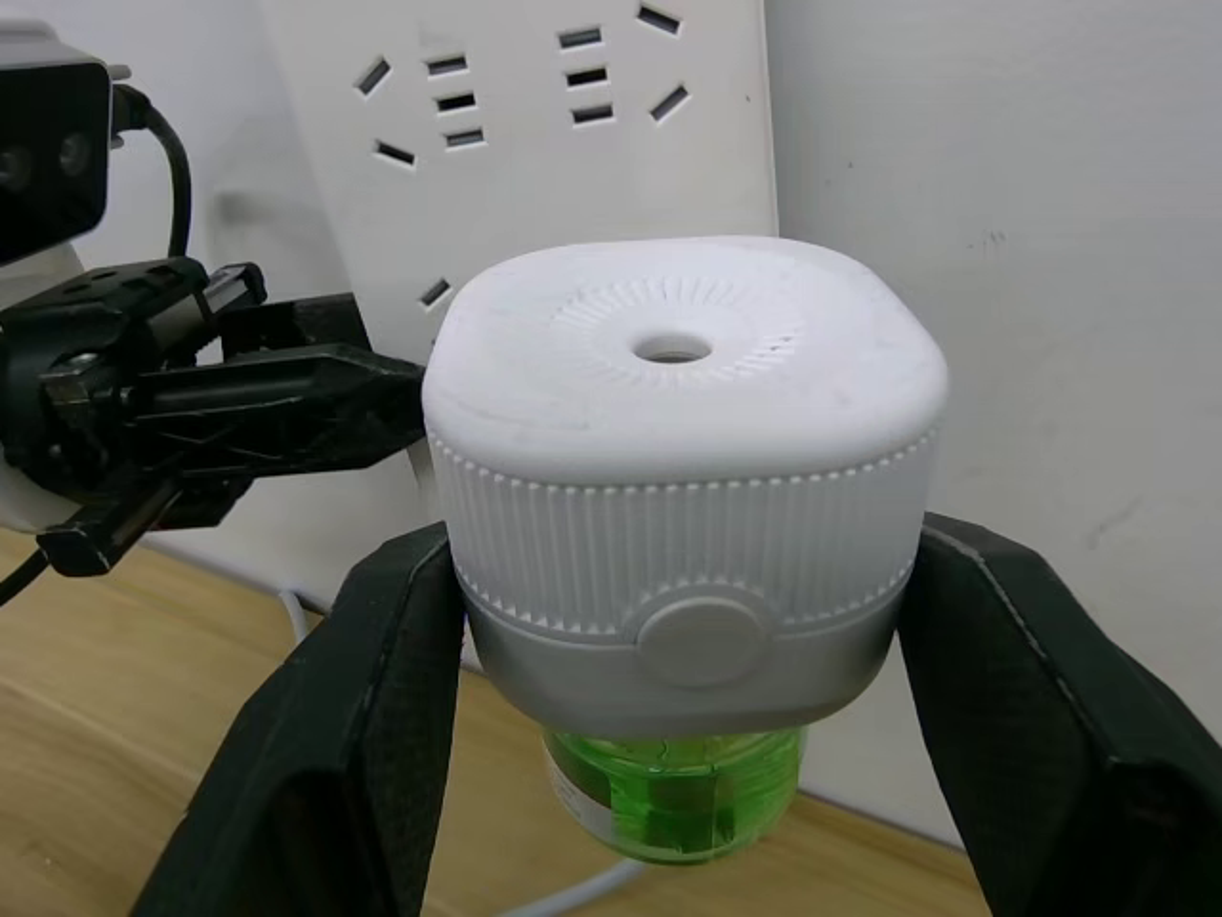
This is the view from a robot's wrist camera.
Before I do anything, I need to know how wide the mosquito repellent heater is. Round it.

I'd put it at 5 centimeters.

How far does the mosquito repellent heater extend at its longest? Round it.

My estimate is 9 centimeters.

